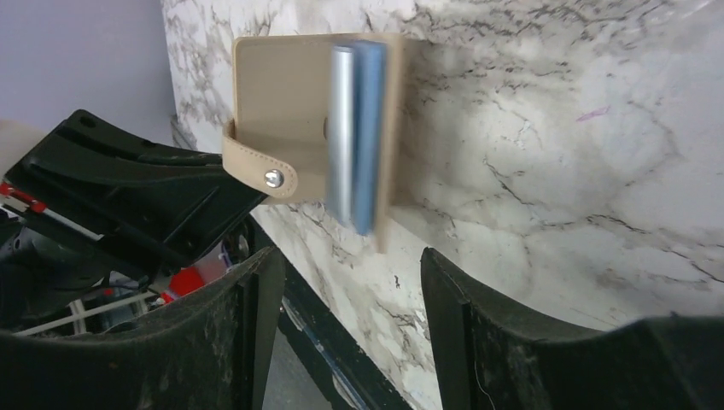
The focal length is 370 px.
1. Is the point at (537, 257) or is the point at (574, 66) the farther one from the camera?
point at (537, 257)
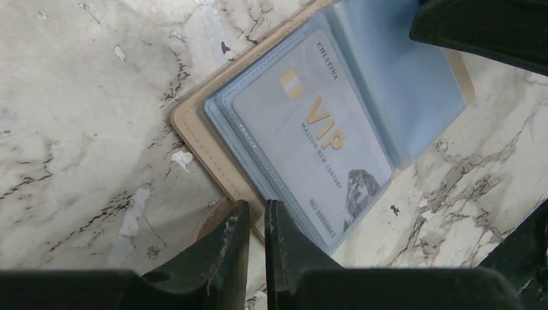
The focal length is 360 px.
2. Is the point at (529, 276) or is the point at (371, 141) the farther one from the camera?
point at (529, 276)
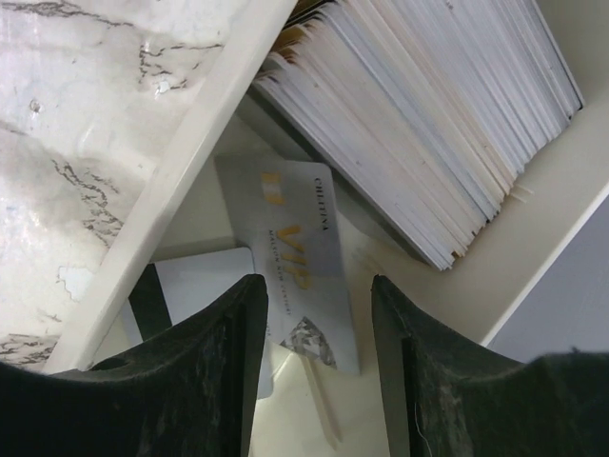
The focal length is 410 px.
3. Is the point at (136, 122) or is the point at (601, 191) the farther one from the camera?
point at (136, 122)
